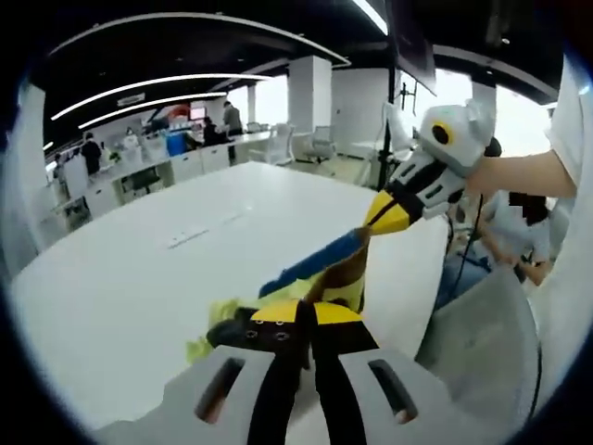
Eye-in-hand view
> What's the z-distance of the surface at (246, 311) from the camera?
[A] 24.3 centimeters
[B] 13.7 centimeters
[A]
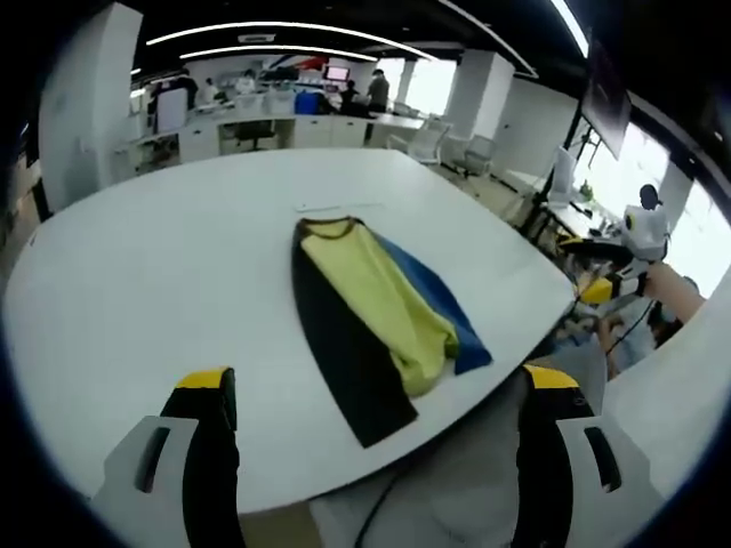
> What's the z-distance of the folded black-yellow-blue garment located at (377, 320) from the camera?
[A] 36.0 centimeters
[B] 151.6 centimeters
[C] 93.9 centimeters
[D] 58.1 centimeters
[A]
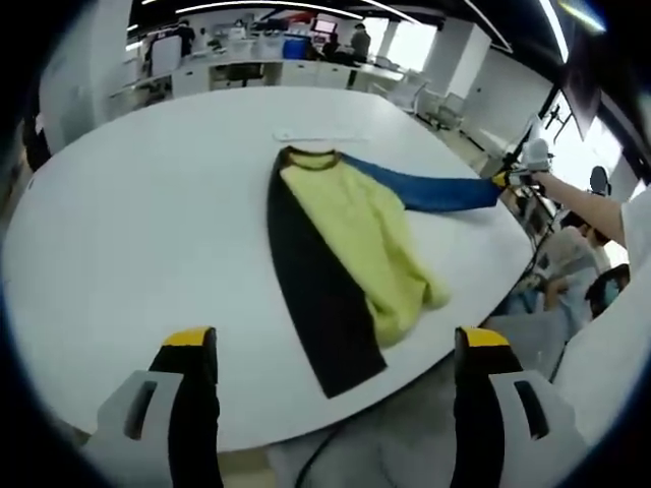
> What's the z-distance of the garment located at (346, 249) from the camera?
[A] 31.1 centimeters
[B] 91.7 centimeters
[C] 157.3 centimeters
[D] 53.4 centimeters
[A]
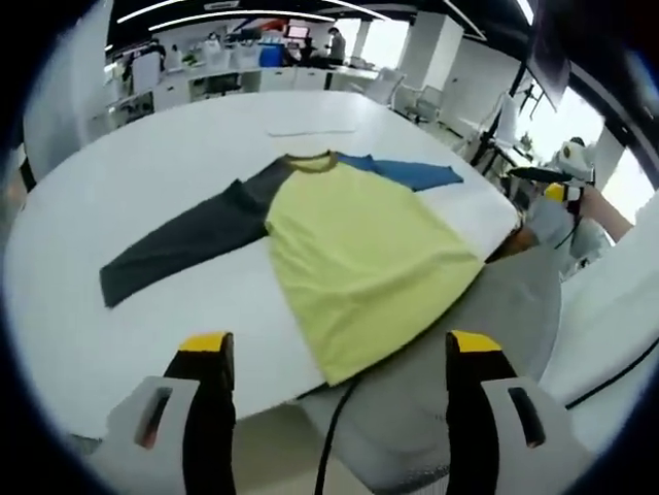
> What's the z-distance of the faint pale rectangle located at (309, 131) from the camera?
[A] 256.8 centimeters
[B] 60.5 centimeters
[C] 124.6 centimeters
[B]
